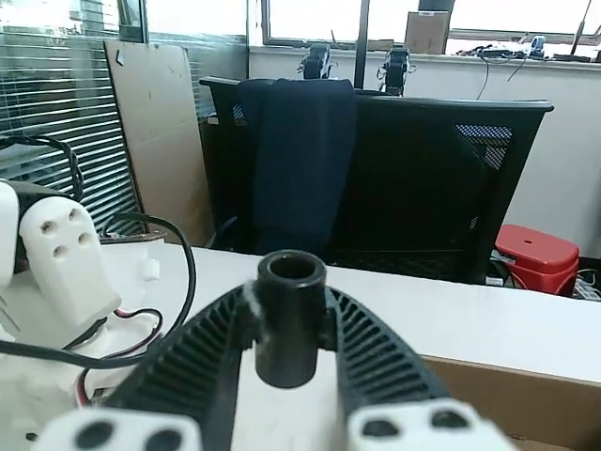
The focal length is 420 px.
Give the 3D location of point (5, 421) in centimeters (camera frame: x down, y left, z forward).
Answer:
(9.2, 14.2, 19.6)

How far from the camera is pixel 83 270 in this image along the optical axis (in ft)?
0.557

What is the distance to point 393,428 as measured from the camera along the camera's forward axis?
73 mm

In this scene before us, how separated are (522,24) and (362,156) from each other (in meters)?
2.320

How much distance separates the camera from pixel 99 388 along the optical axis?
7.82 inches

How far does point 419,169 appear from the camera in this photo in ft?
2.237

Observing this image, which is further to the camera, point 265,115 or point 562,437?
point 265,115

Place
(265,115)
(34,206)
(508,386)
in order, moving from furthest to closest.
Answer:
(265,115)
(508,386)
(34,206)

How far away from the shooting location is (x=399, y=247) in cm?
79.4

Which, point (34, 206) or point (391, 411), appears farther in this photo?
point (34, 206)

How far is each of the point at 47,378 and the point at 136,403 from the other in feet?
0.461

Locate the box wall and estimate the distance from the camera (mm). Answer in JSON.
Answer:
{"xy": [507, 385], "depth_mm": 279}

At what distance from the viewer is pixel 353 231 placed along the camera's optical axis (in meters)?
0.758

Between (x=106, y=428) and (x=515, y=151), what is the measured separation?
69.9cm

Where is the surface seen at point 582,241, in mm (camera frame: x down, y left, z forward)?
(87, -1456, 2260)

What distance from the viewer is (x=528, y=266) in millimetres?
1521

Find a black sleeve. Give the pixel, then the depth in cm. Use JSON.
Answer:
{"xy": [291, 282], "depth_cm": 11.5}

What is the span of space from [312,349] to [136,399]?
5.5 cm

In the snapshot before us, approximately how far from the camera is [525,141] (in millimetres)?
640
